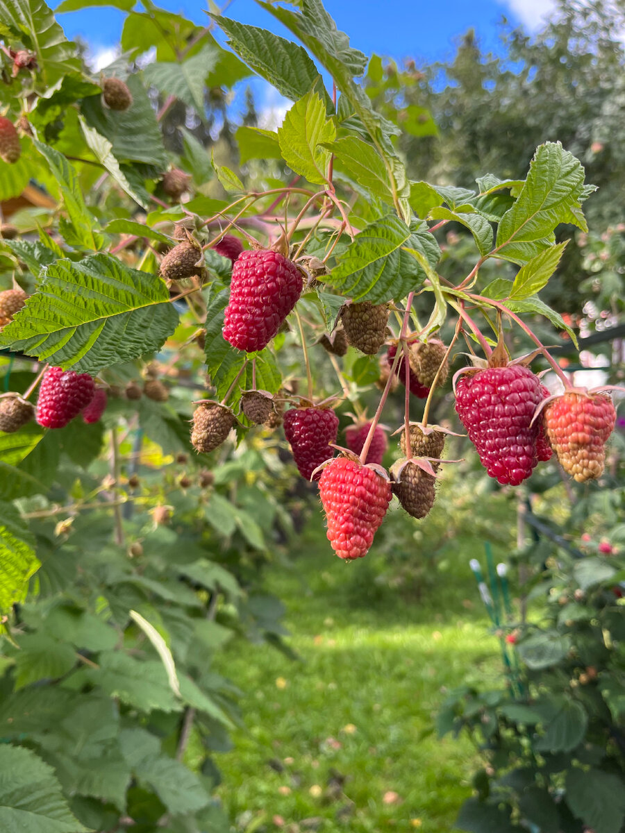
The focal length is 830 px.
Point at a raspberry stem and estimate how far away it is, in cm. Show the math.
Location: (388, 382)
Endpoints: (363, 464), (413, 292)
Size in the image = √((413 − 363)² + (464 − 292)²) = 179 px
True size ≈ 4.7 cm
Distance from the camera = focal length × true size / size in the image = 830 × 4.7 / 179 = 21.8 cm
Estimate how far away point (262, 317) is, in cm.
20.6
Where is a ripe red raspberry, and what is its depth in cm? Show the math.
Location: (501, 419)
Endpoints: (492, 367), (514, 484)
Size in the image = √((514 − 492)² + (484 − 367)²) = 119 px
True size ≈ 3.0 cm
Distance from the camera = focal length × true size / size in the image = 830 × 3.0 / 119 = 20.9 cm
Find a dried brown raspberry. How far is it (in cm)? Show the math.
Location: (413, 488)
Endpoints: (399, 459), (426, 514)
Size in the image = √((426 − 399)² + (514 − 459)²) = 61 px
True size ≈ 1.6 cm
Distance from the camera = focal length × true size / size in the image = 830 × 1.6 / 61 = 21.8 cm
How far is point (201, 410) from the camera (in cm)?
24.1
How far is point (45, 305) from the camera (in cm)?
20.4
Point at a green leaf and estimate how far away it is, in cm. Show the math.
Location: (542, 204)
Endpoints: (511, 259), (571, 154)
Size in the image = √((571 − 511)² + (259 − 154)²) = 121 px
True size ≈ 3.0 cm
Distance from the camera = focal length × true size / size in the image = 830 × 3.0 / 121 = 20.6 cm
